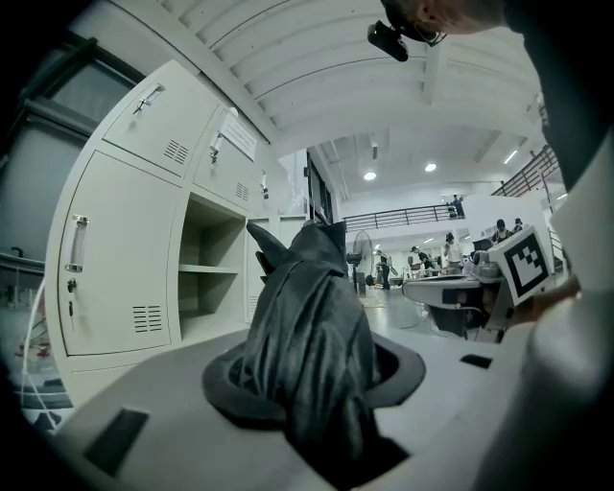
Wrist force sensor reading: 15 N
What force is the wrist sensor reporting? The wrist sensor is reporting a force of 15 N.
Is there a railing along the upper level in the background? Yes, there is
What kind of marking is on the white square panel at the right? A blocky black-and-white marker
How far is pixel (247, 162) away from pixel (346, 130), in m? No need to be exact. 1.3 meters
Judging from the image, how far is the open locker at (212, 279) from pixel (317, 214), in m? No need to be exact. 3.7 meters
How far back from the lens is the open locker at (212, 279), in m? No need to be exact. 0.6 meters
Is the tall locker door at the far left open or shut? Shut
